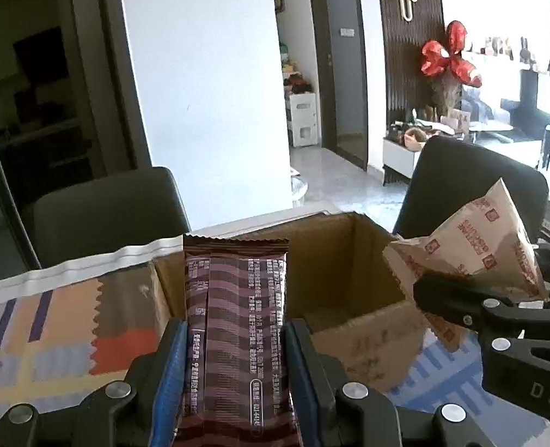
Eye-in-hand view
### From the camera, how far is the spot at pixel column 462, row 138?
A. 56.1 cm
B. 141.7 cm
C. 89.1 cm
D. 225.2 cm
D

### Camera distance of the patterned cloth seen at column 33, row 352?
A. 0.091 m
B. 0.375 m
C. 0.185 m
B

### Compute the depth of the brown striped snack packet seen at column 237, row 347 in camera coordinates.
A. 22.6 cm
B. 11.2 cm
B

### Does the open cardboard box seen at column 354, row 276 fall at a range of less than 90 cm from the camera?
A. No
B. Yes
B

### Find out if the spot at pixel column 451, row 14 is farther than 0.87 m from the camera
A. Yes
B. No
A

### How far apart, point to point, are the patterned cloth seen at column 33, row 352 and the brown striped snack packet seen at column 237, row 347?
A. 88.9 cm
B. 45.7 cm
B

